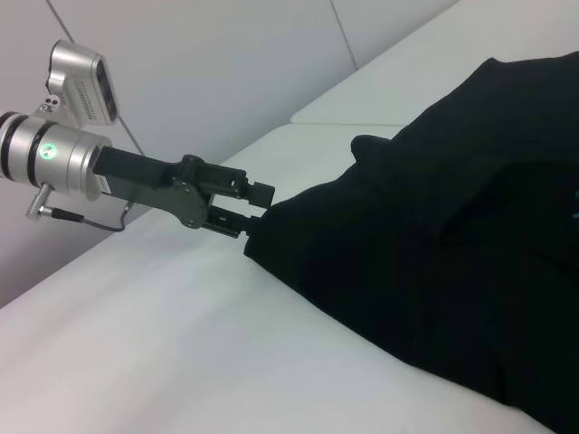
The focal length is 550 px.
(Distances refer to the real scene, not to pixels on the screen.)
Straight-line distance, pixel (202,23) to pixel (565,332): 71.0 centimetres.
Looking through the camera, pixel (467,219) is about 41.8 centimetres away.
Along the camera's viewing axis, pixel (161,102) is 83.5 centimetres out.
